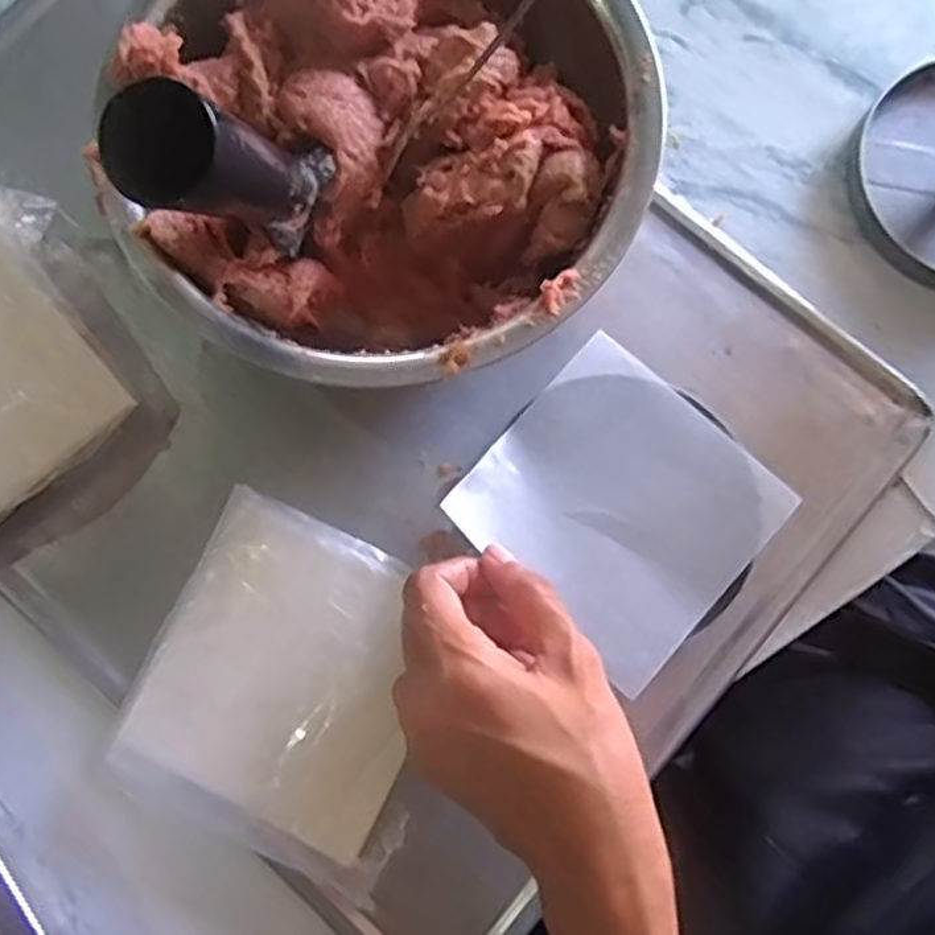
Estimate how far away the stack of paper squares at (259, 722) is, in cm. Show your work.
Endpoints: (378, 548), (234, 837)
Real span: about 13.3 cm
Span in the image = sqrt((378 - 234)^2 + (837 - 548)^2) = 323 px
Focal length: about 860 px
Depth = focal length * real span / span in the image = 860 * 13.3 / 323 = 35.4 cm
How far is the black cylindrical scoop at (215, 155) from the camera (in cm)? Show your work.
Endpoints: (100, 115), (311, 215)
Real span: about 7.8 cm
Span in the image = sqrt((311 - 100)^2 + (215 - 115)^2) = 233 px
Depth = focal length * real span / span in the image = 860 * 7.8 / 233 = 28.8 cm
